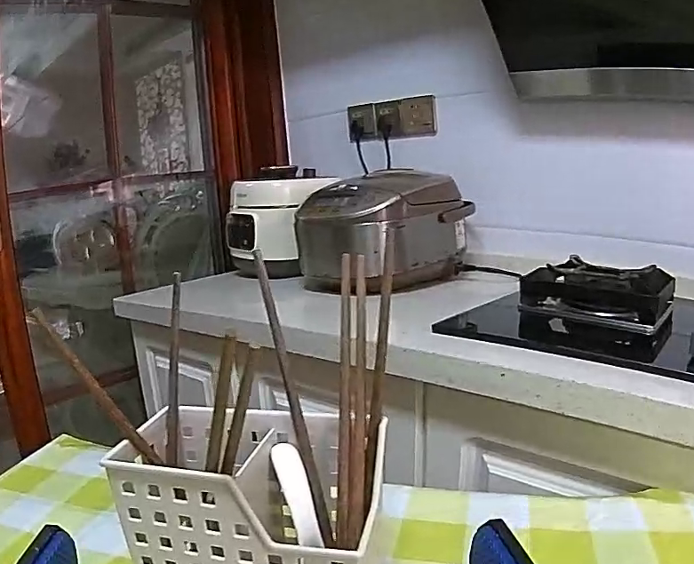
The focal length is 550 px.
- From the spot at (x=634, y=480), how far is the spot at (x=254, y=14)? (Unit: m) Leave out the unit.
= 1.51
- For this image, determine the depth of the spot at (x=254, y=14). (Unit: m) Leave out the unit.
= 1.48
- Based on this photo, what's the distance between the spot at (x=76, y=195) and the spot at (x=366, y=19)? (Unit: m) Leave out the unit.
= 0.84
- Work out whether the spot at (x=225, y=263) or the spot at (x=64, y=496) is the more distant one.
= spot at (x=225, y=263)
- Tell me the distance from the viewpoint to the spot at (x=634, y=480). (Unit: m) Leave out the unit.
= 0.49
